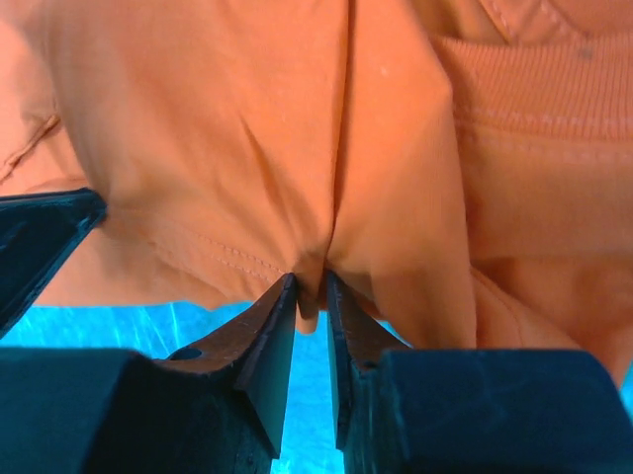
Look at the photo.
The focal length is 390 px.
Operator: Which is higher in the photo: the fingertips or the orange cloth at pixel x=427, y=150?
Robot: the orange cloth at pixel x=427, y=150
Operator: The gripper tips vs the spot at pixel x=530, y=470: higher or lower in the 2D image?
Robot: higher
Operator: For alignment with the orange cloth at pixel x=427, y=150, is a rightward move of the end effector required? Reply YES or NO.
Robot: YES
